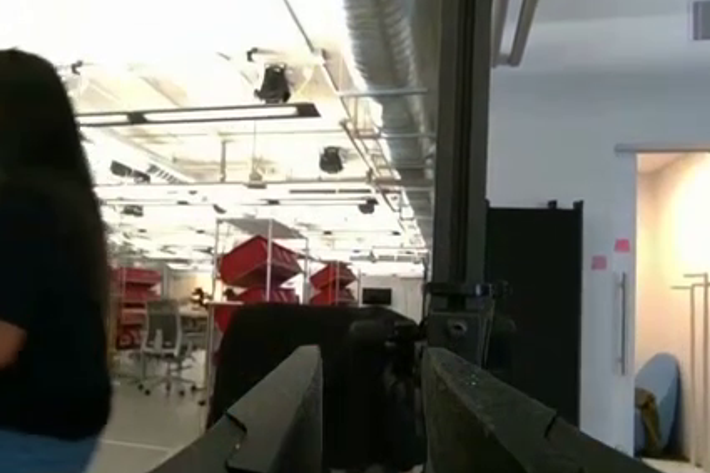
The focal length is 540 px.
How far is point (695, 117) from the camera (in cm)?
325.6
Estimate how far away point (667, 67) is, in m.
3.276
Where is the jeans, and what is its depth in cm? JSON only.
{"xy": [4, 457], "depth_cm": 87.5}
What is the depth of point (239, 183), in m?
5.115
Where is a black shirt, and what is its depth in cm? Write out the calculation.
Pixel: (17, 284)
Endpoints: (6, 428), (28, 192)
Size in pixels = √((28 - 6)² + (428 - 192)²) = 237 px
Actual size ≈ 38.8 cm
Distance from the camera = focal length × actual size / size in pixels = 540 × 38.8 / 237 = 88.4 cm
